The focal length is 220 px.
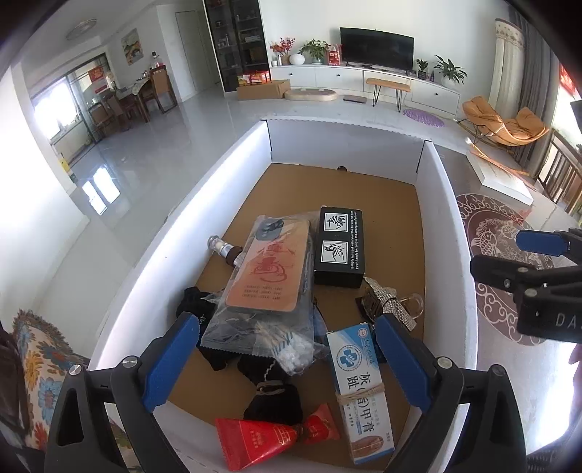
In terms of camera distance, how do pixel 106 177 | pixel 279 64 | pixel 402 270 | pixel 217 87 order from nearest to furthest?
pixel 402 270 → pixel 106 177 → pixel 279 64 → pixel 217 87

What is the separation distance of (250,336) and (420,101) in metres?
2.969

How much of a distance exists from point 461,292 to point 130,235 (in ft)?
5.306

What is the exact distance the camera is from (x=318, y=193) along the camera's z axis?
1.199 ft

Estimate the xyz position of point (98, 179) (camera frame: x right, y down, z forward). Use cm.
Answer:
(-230.2, -90.6, 193.6)

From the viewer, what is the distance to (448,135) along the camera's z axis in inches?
59.23

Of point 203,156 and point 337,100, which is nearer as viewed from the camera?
point 203,156

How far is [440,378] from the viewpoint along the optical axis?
0.056m

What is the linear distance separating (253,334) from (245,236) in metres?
0.192

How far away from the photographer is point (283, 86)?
220.4 cm

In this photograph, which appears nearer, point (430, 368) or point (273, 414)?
point (430, 368)

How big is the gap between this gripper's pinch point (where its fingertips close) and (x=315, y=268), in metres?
0.112

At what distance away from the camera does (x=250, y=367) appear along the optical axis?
0.208 m

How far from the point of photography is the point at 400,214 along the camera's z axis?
321 mm

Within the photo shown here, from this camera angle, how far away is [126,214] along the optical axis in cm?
138.4

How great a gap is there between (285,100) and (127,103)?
296.4 cm

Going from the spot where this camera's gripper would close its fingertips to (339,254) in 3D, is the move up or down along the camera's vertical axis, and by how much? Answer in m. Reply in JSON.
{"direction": "up", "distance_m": 0.034}

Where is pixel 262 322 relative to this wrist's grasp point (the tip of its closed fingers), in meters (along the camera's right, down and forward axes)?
(-0.017, 0.019, 0.036)

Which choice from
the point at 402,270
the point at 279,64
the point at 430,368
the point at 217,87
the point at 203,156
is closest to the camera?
the point at 430,368

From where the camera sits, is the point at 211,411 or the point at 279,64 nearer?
the point at 211,411

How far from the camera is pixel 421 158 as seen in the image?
1.051 ft

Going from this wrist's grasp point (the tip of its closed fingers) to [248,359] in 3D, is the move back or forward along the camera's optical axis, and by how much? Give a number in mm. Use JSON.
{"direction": "forward", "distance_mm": 81}

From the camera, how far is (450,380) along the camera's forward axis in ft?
0.173

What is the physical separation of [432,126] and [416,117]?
8.66 inches

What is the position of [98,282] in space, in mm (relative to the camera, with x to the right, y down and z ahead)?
(-1184, 184, 1045)

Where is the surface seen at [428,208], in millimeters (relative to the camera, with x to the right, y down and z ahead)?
(212, -66, 279)

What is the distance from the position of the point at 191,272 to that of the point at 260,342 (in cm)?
16.5
